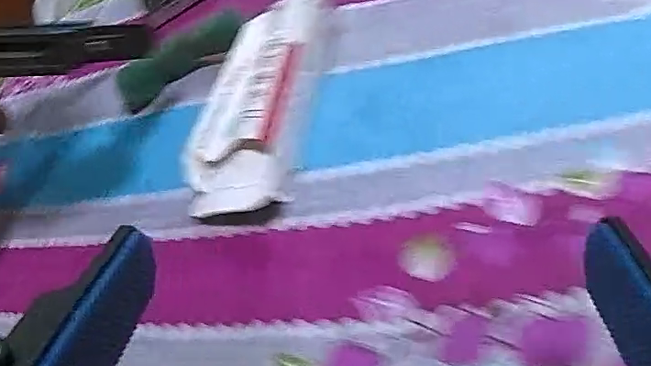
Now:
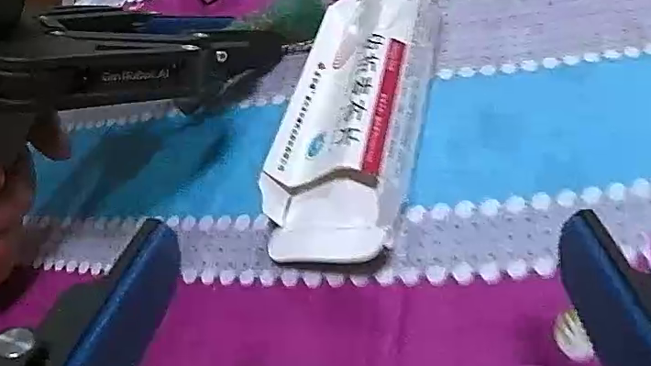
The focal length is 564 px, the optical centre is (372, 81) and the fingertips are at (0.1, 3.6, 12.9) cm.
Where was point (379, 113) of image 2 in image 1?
[277, 98]
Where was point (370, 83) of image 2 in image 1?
[270, 76]
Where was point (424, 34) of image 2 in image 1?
[318, 36]
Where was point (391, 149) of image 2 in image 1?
[287, 126]
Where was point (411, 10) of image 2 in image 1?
[308, 18]
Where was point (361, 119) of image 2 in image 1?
[261, 102]
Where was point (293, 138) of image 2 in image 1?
[212, 124]
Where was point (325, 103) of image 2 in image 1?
[239, 96]
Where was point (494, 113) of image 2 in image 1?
[375, 95]
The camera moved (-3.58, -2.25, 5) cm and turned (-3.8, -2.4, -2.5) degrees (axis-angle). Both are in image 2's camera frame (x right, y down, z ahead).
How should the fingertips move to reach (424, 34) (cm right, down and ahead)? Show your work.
In image 1: (318, 36)
Lens distortion: small
Without the rotation = (318, 36) rotated by (3.8, 2.4, 2.5) degrees = (344, -4)
Disparity in x = 344 - 424 = -80 px
Pixels from centre = 344 - 372 = -28 px
Depth = (focal length × move right - pixels from centre × move ahead) / disparity = (564 × (-3.58) - (-28) × 5) / (-80) = (-2019.12 - (-140)) / (-80) = -1879.12 / (-80) = 23.5 cm
Right of the camera = (x - centre x) × depth / focal length = (424 - 372) × 23.5 / 564 = 2.2 cm
Down from the camera = (y - centre y) × depth / focal length = (34 - 81) × 23.5 / 564 = -2.0 cm
Offset = (right, down, depth) - fingertips = (2.2, -2.0, 23.5) - (0.1, 3.6, 12.9) = (2.1, -5.6, 10.6) cm
Would the fingertips close on that exact spot? no
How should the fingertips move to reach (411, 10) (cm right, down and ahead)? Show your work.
In image 1: (308, 18)
Lens distortion: small
Without the rotation = (308, 18) rotated by (3.8, 2.4, 2.5) degrees = (335, -22)
Disparity in x = 335 - 411 = -76 px
Pixels from centre = 335 - 372 = -37 px
Depth = (focal length × move right - pixels from centre × move ahead) / disparity = (564 × (-3.58) - (-37) × 5) / (-76) = (-2019.12 - (-185)) / (-76) = -1834.12 / (-76) = 24.1 cm
Right of the camera = (x - centre x) × depth / focal length = (411 - 372) × 24.1 / 564 = 1.7 cm
Down from the camera = (y - centre y) × depth / focal length = (10 - 81) × 24.1 / 564 = -3.0 cm
Offset = (right, down, depth) - fingertips = (1.7, -3.0, 24.1) - (0.1, 3.6, 12.9) = (1.6, -6.6, 11.2) cm
Would the fingertips close on that exact spot? no
